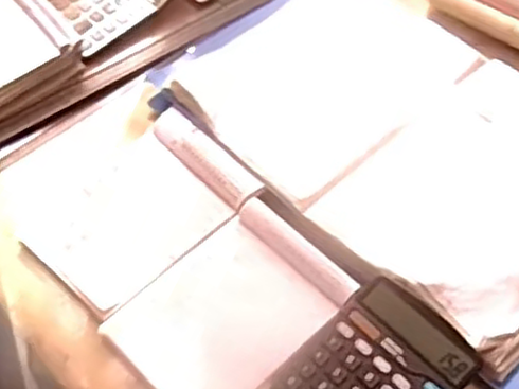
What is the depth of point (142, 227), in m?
0.739
